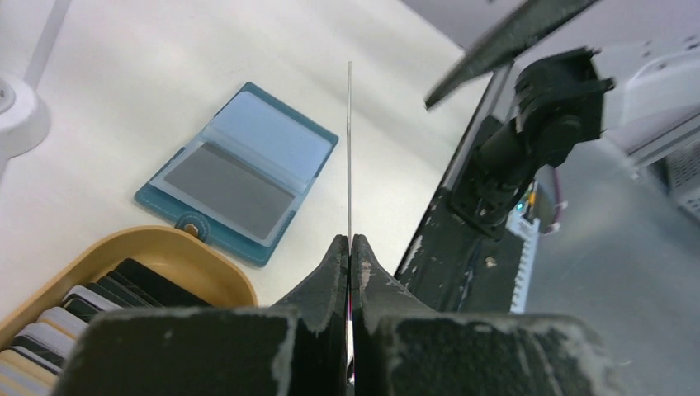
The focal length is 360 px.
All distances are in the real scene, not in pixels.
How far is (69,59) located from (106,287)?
0.673 feet

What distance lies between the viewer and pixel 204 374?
30mm

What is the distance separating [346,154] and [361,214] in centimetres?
6.7

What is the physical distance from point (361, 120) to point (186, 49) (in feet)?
0.61

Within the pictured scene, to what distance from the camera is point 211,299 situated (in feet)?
0.75

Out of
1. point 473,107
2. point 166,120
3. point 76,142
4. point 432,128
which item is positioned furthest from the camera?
point 473,107

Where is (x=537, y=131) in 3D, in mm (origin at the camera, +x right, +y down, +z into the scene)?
(172, -64, 335)

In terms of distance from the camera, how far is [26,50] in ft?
0.83

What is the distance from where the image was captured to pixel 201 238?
0.715 ft

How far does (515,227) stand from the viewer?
1.323 feet

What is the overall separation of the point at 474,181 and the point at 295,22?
0.934 feet

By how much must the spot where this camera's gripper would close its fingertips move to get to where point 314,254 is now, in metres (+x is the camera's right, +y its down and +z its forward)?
(-0.031, 0.026, 0.138)

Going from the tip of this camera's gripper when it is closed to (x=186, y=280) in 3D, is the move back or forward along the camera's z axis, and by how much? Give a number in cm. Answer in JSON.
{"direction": "forward", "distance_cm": 8.0}

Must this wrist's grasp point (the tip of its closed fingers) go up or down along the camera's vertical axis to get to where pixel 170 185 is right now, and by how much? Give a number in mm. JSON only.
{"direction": "up", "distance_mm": 29}

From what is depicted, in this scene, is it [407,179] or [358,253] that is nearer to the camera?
[358,253]

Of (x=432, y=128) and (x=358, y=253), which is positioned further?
(x=432, y=128)

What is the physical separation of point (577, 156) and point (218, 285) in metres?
0.56

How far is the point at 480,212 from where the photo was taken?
380mm

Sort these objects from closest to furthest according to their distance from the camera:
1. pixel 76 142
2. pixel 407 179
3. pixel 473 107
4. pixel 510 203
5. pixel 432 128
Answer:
pixel 76 142 < pixel 407 179 < pixel 510 203 < pixel 432 128 < pixel 473 107

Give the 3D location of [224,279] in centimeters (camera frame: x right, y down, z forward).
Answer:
(-8.2, 5.0, 22.2)

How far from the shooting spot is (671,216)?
58.4 centimetres

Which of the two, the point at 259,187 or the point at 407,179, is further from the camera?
the point at 407,179

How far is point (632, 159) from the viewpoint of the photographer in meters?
0.62

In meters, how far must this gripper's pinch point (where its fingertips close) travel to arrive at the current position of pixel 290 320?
0.12

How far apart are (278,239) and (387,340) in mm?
246

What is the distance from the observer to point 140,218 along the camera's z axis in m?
0.25

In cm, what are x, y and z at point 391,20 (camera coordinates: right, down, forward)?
(5.4, -26.7, 53.0)
